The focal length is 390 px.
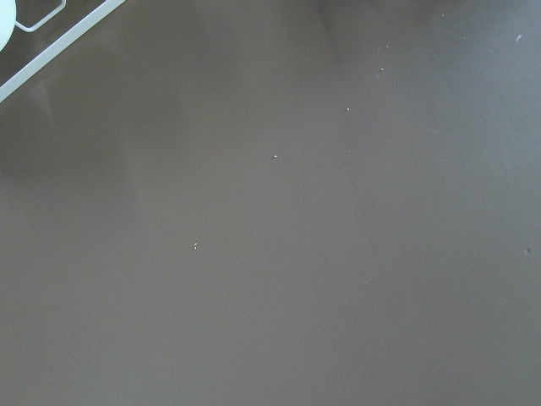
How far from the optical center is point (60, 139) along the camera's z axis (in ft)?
1.142

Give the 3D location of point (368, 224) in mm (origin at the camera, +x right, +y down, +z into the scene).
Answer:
(86, 17, 347)

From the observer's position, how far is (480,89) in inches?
13.99

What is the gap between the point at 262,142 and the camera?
35.2 cm

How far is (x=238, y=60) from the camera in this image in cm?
35.5

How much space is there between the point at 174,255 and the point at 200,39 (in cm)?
19.6

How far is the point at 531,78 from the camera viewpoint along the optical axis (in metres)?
0.357

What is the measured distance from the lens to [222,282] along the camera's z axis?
0.346 meters

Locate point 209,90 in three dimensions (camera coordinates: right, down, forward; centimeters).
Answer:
(-5.5, -10.4, 35.4)

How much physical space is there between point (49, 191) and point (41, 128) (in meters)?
0.057

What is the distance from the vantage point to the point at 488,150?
1.152 feet

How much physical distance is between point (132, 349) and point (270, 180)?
190mm

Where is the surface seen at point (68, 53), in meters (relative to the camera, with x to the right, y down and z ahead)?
(-0.181, -0.136, 0.352)

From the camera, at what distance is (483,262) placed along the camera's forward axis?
1.136 ft

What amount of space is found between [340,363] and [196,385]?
0.126m

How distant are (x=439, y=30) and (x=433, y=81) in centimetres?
4.9

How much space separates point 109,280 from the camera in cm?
34.4

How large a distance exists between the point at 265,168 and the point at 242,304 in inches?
4.80
